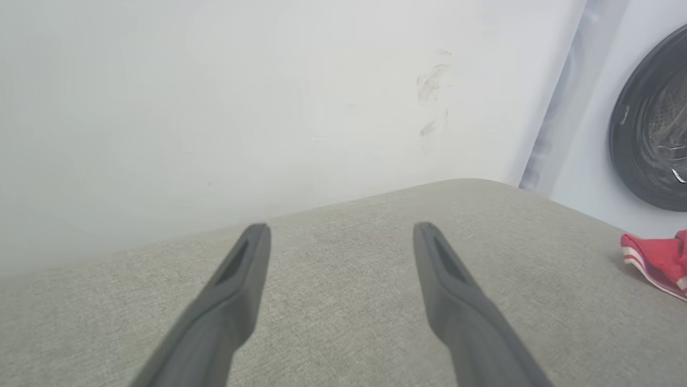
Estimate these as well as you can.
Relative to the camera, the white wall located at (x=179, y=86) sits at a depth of 17 inches.
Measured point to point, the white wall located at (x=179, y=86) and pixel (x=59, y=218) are 8 inches apart.
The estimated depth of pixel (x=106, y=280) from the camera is 10 inches.
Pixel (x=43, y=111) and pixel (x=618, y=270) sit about 23 inches from each other.
